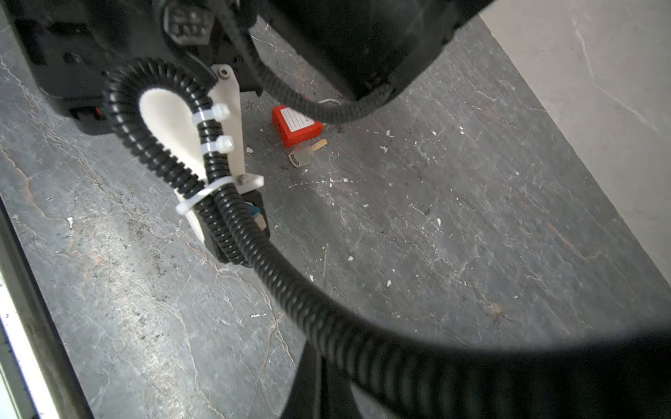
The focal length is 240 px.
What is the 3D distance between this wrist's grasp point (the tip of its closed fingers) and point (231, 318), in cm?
14.8

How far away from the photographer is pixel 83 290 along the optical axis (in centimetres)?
19.0

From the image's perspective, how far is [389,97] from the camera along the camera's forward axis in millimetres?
80

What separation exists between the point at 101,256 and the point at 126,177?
2.67 inches

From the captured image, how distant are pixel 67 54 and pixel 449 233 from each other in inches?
13.70

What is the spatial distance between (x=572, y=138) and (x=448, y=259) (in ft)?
1.19

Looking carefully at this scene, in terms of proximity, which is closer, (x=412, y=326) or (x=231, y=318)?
(x=231, y=318)

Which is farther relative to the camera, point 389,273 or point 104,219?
point 389,273

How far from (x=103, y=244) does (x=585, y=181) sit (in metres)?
0.68

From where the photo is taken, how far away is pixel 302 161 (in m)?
0.27

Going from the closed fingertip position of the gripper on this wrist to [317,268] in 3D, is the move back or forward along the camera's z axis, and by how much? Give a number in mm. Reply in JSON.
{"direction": "forward", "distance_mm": 150}

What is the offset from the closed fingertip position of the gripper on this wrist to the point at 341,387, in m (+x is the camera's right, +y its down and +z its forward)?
(0.007, -0.005, -0.030)

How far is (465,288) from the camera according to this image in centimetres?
28.6

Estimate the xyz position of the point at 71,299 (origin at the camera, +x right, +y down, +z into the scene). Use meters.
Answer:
(-0.197, 0.067, 0.186)

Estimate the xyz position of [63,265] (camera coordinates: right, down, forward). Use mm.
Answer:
(-207, 42, 190)

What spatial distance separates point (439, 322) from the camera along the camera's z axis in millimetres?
265

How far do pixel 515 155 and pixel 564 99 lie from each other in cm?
15.7

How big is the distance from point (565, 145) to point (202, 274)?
599 mm

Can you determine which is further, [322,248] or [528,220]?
[528,220]

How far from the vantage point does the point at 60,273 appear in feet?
0.62

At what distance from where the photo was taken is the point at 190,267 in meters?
0.21

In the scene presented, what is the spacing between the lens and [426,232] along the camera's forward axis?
0.957 ft

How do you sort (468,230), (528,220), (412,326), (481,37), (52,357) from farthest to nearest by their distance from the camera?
(481,37)
(528,220)
(468,230)
(412,326)
(52,357)

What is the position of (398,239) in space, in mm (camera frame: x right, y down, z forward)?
(92, 34, 278)

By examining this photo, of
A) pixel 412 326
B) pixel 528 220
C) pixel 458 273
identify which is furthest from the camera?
pixel 528 220

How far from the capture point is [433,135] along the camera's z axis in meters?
0.34

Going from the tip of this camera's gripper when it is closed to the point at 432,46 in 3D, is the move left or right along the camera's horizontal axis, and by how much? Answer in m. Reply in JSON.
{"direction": "right", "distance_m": 0.033}
